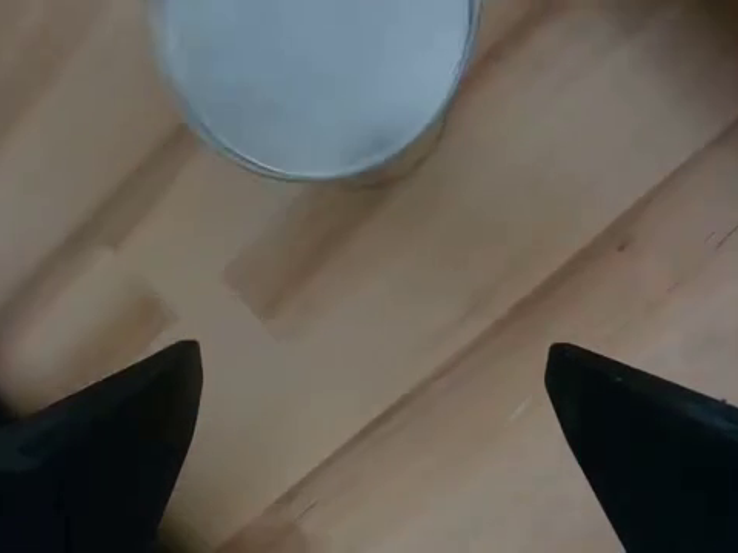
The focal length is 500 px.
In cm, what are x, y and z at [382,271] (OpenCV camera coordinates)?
(0.5, -0.2, 19.8)

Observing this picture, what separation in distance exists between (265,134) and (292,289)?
10.3 cm

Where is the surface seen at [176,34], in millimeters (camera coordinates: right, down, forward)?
(-42, -52, 105)

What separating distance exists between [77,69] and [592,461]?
0.217 metres

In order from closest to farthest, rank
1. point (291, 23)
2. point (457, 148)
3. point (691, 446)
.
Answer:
1. point (691, 446)
2. point (291, 23)
3. point (457, 148)

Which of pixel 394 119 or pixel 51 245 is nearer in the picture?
pixel 394 119

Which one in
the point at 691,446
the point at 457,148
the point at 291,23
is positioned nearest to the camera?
the point at 691,446

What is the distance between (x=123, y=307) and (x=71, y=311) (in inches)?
0.93

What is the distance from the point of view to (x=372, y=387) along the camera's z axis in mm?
210

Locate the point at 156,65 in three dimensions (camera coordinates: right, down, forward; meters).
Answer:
(-0.082, -0.081, 0.186)

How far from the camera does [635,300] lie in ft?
0.639

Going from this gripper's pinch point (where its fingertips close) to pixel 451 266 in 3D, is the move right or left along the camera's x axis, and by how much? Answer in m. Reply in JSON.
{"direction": "right", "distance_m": 0.028}

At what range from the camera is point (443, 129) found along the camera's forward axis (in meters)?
0.188

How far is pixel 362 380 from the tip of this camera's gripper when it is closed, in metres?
0.103

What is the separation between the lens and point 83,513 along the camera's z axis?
6.2cm

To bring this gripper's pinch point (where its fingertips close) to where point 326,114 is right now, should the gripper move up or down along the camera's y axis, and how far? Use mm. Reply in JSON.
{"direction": "up", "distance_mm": 55}

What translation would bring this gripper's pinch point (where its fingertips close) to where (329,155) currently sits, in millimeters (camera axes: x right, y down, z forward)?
(-12, -46, -3)

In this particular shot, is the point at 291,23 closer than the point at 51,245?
Yes

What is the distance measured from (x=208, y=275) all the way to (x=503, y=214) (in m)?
0.120

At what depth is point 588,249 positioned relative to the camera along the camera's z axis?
191mm

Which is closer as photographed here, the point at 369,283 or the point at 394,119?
the point at 394,119

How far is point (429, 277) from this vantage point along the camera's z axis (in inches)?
7.74

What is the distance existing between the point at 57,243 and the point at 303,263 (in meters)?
0.108

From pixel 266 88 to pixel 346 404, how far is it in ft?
0.471

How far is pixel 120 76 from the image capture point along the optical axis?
0.617 ft

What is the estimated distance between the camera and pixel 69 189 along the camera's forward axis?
20.0 centimetres

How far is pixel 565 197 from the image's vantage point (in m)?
0.188
